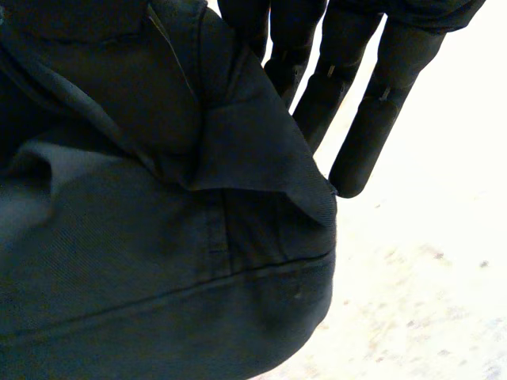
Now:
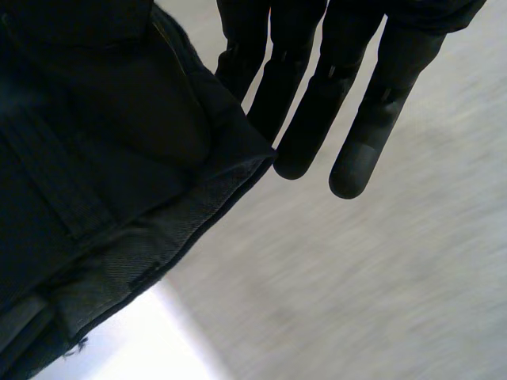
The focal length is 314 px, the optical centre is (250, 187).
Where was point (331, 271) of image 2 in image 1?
out of view
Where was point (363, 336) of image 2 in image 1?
out of view
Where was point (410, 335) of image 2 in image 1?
out of view
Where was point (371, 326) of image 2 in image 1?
out of view
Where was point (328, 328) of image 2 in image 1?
out of view
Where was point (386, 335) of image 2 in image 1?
out of view
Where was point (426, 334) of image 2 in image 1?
out of view
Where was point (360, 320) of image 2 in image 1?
out of view
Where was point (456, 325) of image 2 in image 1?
out of view
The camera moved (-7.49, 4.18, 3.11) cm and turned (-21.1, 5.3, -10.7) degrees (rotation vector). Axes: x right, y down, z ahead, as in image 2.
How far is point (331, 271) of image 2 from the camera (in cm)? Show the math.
In image 1: out of view, so can't triangulate
Depth ≈ 54.6 cm
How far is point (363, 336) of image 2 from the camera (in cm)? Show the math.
In image 1: out of view, so can't triangulate
Depth ≈ 53.1 cm
